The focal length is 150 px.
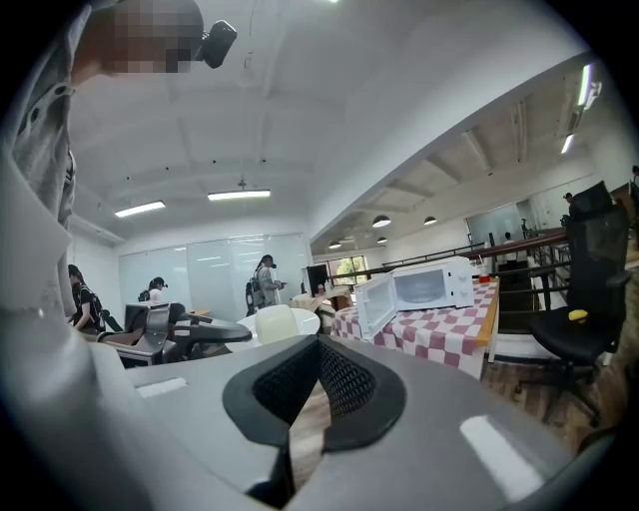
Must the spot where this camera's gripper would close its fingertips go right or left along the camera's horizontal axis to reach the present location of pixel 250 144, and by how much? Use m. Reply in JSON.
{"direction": "left", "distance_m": 1.407}

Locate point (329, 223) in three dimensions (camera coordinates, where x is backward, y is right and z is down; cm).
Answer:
(-342.5, 22.9, -79.1)

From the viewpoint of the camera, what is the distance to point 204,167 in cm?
258.9

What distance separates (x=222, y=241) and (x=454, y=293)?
14.523ft

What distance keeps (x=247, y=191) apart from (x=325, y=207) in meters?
1.783

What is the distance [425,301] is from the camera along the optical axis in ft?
2.519

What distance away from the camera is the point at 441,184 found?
14.797 feet

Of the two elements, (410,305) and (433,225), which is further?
(433,225)

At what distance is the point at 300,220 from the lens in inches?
174.51

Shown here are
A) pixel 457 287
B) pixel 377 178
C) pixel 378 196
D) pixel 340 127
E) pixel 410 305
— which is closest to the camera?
pixel 457 287

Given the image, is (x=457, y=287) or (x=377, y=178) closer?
(x=457, y=287)

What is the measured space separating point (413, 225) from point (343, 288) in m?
4.994

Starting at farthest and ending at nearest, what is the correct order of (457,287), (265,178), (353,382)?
(265,178), (457,287), (353,382)

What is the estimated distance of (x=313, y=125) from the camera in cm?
239.3

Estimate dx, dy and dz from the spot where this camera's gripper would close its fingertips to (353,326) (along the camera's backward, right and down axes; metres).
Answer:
(-0.845, 0.234, 0.414)

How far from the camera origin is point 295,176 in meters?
3.690

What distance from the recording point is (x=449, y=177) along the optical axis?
4118 mm

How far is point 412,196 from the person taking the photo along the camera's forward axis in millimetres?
5033

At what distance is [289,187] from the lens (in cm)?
410.6

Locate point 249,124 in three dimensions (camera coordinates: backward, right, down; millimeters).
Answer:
(-2049, -1274, -2397)

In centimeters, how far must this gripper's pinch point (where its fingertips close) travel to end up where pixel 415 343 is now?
70.2

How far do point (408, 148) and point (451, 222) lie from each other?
5010 mm

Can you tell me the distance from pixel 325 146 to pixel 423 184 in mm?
4091

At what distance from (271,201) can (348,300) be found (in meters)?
3.472

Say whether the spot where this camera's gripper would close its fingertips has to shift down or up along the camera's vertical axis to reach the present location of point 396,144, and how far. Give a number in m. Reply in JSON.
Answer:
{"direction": "up", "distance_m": 1.534}

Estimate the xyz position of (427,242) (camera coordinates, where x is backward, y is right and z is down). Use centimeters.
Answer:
(-530.7, 431.7, -61.7)

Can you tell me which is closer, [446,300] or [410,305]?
[446,300]
